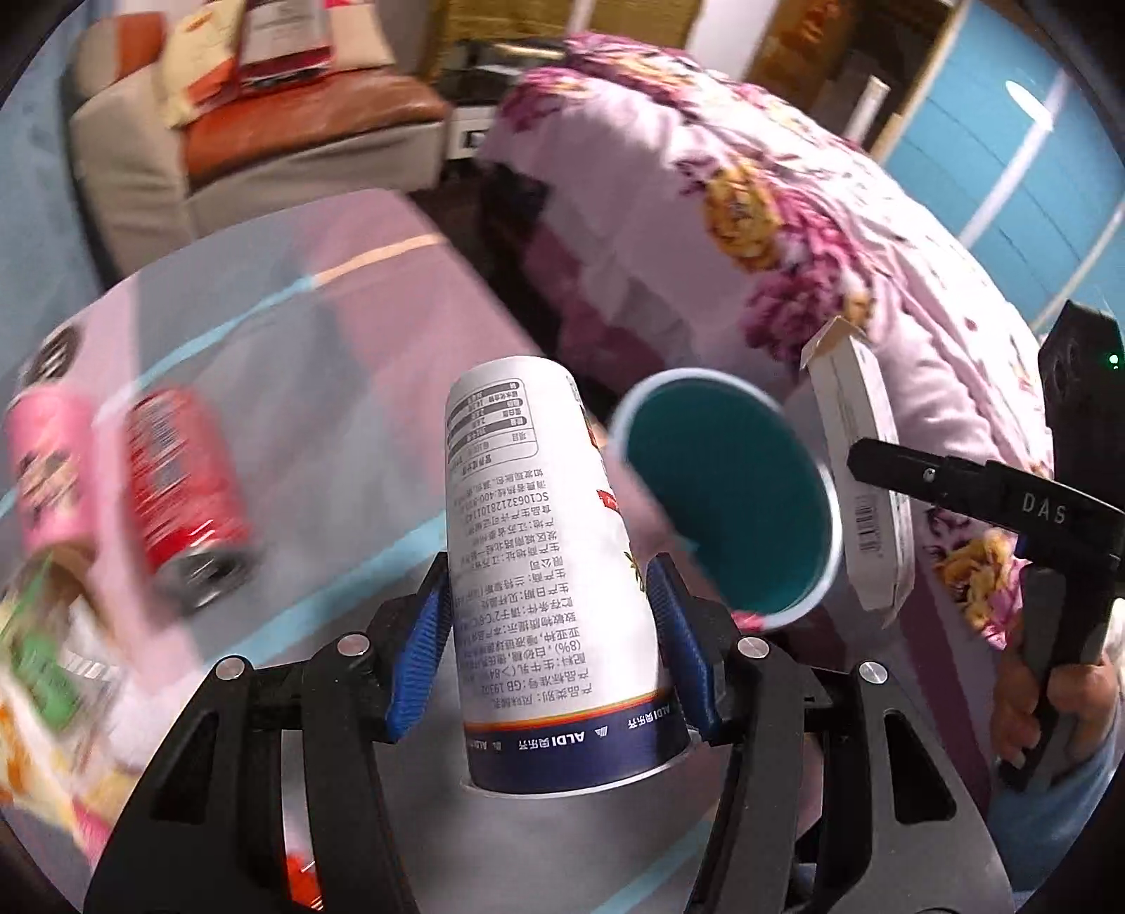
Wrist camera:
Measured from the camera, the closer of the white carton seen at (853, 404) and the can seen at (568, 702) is the can.
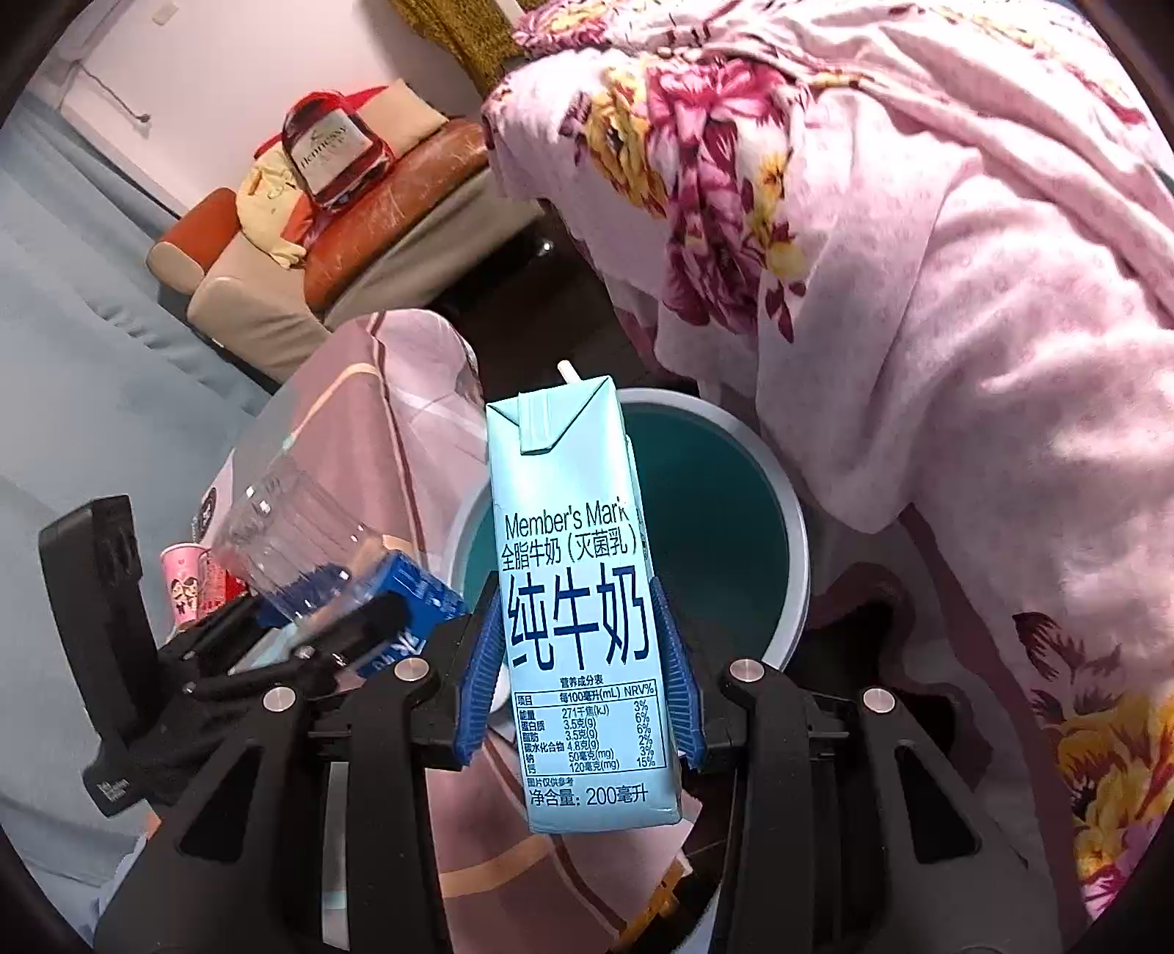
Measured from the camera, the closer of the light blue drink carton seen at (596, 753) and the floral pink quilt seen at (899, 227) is the light blue drink carton.
